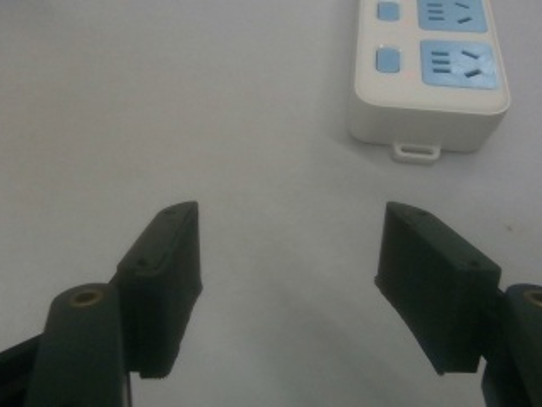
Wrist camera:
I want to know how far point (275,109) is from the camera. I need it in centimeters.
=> Approx. 21.2 cm
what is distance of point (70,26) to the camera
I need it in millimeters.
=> Approx. 259 mm
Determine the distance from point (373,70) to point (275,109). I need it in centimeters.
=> Approx. 5.7 cm
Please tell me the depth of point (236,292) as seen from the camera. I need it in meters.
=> Approx. 0.159 m
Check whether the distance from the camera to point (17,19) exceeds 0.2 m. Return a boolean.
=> True
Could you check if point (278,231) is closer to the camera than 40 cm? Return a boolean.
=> True
